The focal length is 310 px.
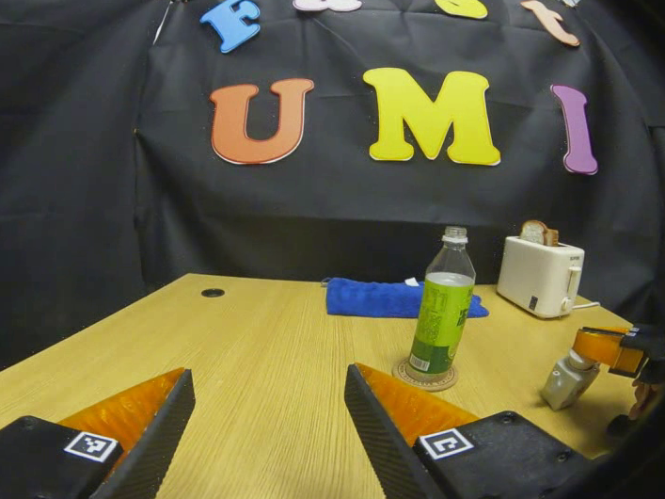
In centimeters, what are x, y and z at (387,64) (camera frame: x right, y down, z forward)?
(17.4, -53.7, 63.1)

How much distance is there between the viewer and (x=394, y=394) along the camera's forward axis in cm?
12.0

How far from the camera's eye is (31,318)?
404 mm

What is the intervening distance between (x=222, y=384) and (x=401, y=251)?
52.5cm

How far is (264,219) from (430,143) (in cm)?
45.8

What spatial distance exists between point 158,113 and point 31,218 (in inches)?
20.41

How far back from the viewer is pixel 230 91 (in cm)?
70.3

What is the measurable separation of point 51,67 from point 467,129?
1.093 m

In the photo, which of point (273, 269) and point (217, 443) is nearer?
point (217, 443)

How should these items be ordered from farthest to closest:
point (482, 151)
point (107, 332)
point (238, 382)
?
point (482, 151), point (107, 332), point (238, 382)

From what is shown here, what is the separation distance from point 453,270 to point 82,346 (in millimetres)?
489

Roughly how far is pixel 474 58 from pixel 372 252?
68.5 centimetres

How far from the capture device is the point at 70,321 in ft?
1.660

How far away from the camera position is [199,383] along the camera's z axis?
0.278m

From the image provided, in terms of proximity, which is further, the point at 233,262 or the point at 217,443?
the point at 233,262

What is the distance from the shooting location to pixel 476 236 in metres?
0.668

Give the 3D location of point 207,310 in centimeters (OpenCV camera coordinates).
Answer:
(-22.4, 12.8, 49.7)

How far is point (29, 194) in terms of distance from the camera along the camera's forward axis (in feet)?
1.303

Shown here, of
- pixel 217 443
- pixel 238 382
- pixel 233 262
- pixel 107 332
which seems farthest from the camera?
pixel 233 262

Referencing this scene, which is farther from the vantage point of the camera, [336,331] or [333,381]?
[336,331]

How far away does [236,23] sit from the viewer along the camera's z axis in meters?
0.696

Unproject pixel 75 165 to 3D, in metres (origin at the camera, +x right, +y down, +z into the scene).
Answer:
(-0.628, -0.250, 0.511)

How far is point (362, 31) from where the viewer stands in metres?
0.630
